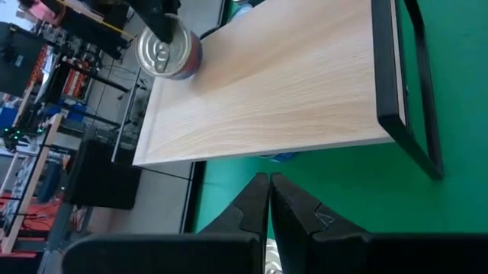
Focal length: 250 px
Q1. What is the fingertip distance to the board at column 259, row 84? Answer in centimeters.
A1. approx. 16.6 centimetres

